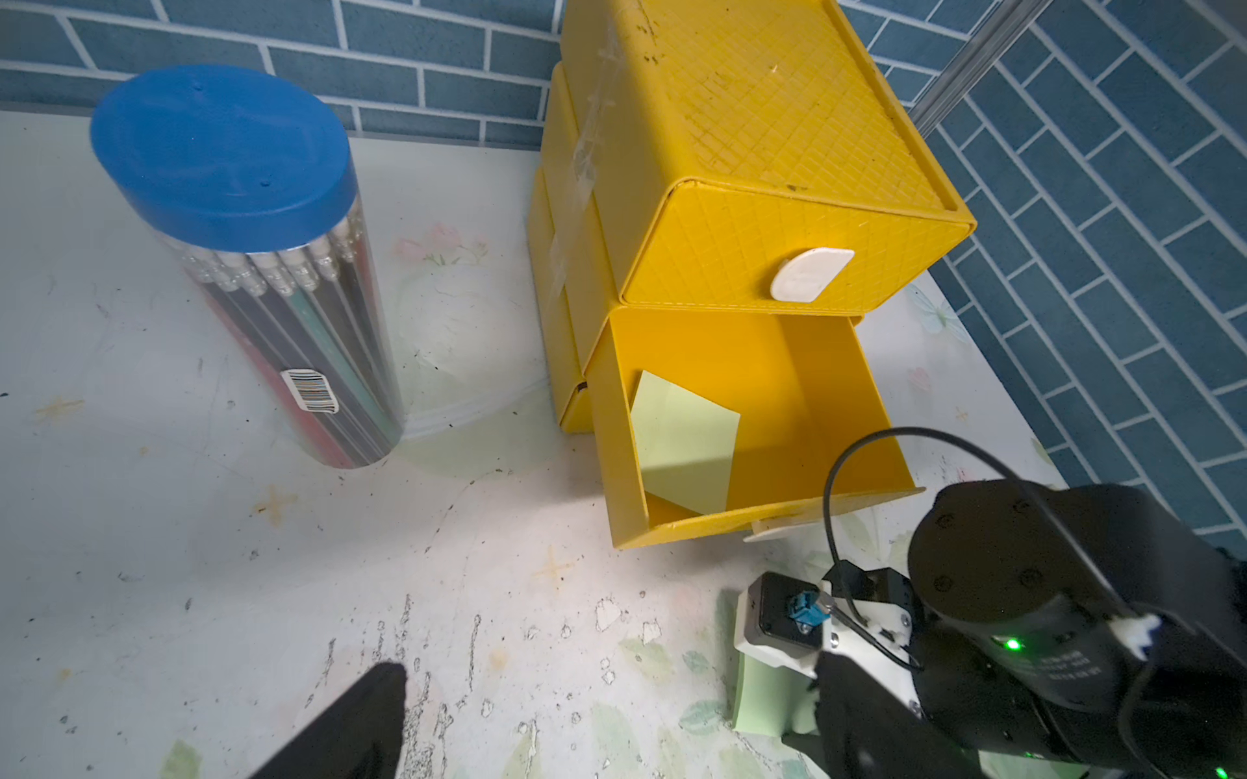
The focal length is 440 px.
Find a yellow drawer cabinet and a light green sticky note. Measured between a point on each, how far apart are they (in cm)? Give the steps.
Yellow drawer cabinet: pixel (743, 136), depth: about 20.2 cm
Light green sticky note: pixel (682, 444), depth: about 29.4 cm
Difference in the image plane: about 14.0 cm
Depth difference = 29.4 - 20.2 = 9.2 cm
Total distance = sqrt(difference in the image plane^2 + depth difference^2) = sqrt(14.0^2 + 9.2^2) = 16.8 cm
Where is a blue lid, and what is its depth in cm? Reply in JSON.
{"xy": [247, 176], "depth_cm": 13.8}
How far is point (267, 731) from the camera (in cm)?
23.5
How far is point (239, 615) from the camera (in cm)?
25.1
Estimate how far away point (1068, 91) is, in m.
0.54
